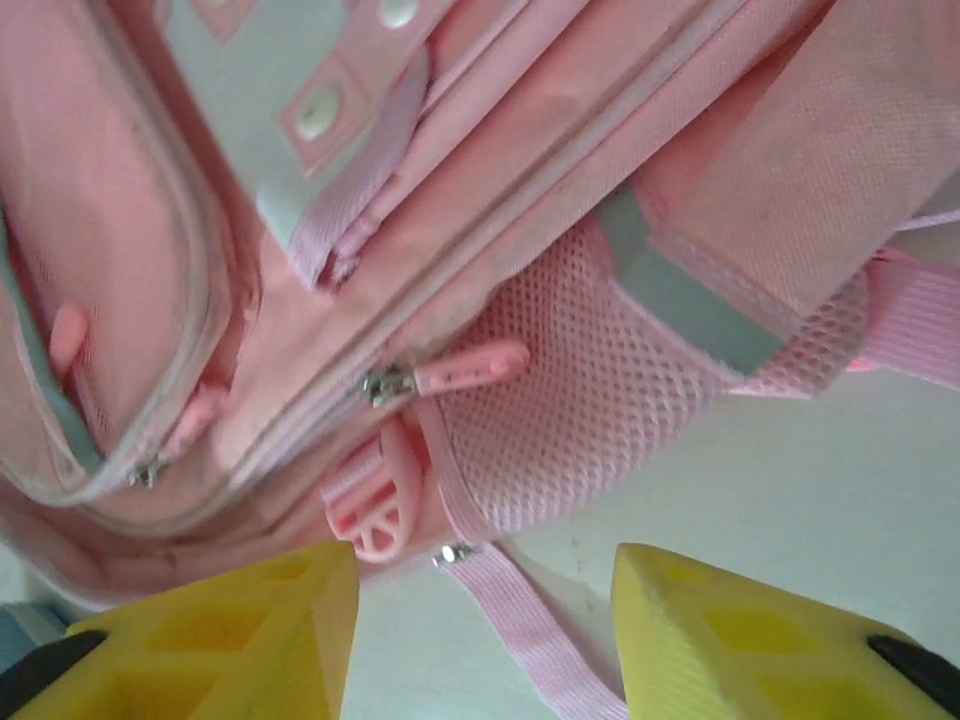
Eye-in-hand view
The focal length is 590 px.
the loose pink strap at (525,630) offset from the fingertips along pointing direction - 8.3cm
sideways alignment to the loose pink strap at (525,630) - Right 1.6cm
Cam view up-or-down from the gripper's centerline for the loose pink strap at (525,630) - Down
